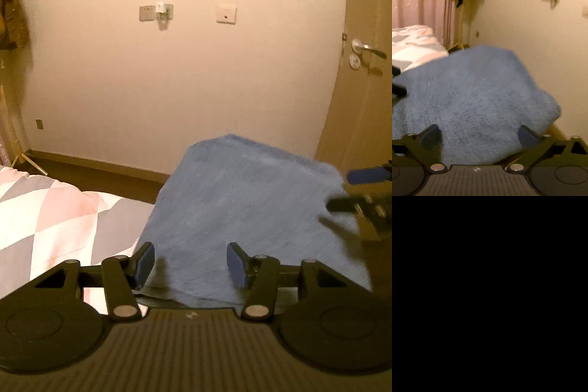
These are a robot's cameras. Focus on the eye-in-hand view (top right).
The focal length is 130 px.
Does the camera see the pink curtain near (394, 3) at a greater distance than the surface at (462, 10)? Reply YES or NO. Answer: NO
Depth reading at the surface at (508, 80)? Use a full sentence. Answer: The distance between the camera and the surface at (508, 80) comes out to 18.8 centimeters.
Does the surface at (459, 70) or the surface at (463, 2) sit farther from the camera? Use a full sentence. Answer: Comparing the surface at (459, 70) with the surface at (463, 2), the object at greater depth is the surface at (463, 2).
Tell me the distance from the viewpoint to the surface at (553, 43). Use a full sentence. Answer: The distance from the camera to the surface at (553, 43) is 94.1 centimeters.
